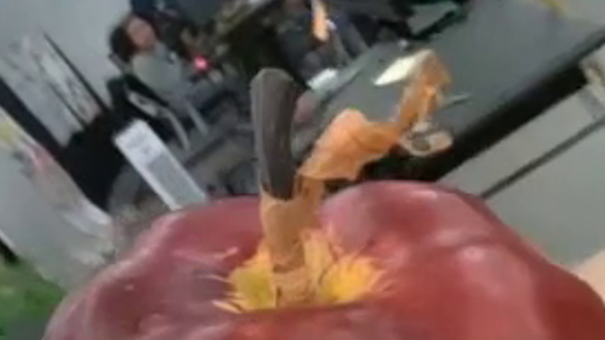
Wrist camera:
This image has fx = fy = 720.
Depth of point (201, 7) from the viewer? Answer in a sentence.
That's 4.03 m.
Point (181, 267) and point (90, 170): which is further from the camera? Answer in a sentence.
The more distant is point (90, 170).
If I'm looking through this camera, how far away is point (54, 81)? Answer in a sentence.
It's roughly 4.75 m from the lens.
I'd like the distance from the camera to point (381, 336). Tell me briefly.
Around 0.07 m.
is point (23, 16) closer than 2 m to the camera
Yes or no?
No.
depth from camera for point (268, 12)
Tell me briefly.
Depth: 3.71 m.
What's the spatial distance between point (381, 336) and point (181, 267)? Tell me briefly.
Around 0.03 m.
